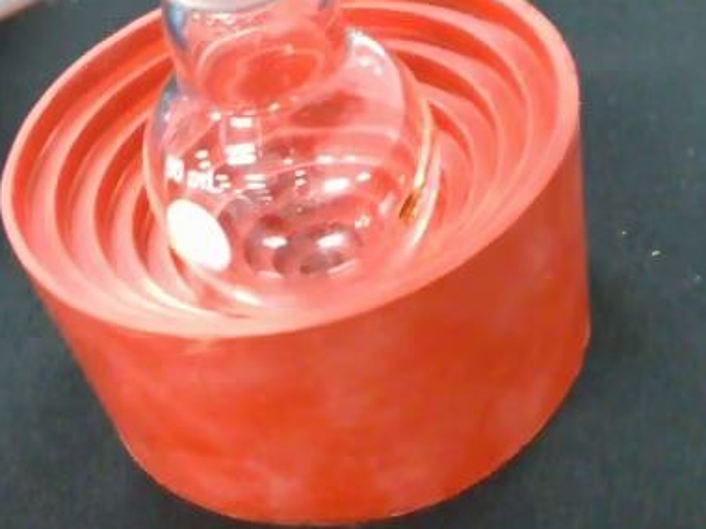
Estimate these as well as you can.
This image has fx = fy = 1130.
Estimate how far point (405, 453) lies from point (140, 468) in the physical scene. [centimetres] It's about 5.2 centimetres.
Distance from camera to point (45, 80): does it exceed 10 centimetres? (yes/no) yes
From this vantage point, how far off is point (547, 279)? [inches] It's about 6.9 inches away.
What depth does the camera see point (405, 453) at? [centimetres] The camera is 17.6 centimetres from point (405, 453).
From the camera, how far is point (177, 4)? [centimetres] It's 16.8 centimetres away.
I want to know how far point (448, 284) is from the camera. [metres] About 0.159 metres.
